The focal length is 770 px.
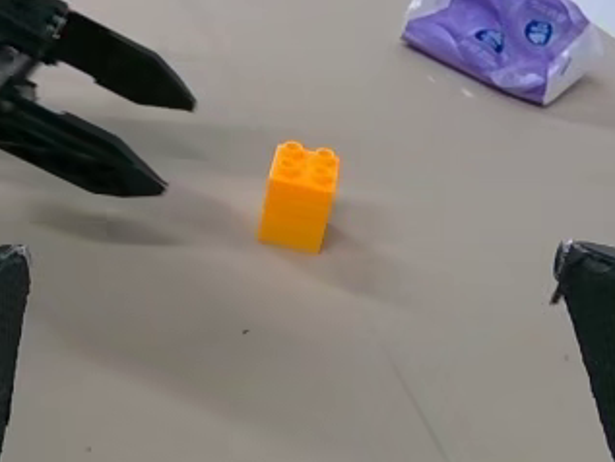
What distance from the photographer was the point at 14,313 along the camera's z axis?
8.9 centimetres

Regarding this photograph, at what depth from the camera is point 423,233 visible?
0.40m

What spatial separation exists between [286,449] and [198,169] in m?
0.17

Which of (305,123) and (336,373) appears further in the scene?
(305,123)

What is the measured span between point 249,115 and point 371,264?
0.445 ft

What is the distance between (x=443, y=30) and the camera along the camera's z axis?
0.58 m

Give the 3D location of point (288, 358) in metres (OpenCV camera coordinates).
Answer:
(-0.008, 0.050, 0.309)

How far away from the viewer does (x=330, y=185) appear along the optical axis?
13.55 inches

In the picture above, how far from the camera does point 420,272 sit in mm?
372

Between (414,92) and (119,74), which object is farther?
(414,92)

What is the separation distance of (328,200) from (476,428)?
0.11m

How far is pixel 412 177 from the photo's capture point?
0.44 m

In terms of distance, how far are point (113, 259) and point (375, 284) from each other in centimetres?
11.8

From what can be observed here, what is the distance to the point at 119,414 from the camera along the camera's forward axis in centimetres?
26.8

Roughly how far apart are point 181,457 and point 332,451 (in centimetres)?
5.4

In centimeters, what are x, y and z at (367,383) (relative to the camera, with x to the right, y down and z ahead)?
(2.3, 5.9, 30.8)

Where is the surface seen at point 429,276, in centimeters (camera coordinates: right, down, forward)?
(5.7, 2.1, 37.1)

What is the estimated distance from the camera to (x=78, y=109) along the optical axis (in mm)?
414

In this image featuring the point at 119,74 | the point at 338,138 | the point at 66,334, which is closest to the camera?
the point at 66,334

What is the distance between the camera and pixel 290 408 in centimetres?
28.9

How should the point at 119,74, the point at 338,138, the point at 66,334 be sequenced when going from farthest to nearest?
the point at 338,138, the point at 119,74, the point at 66,334

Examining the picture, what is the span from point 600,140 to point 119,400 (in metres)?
0.39
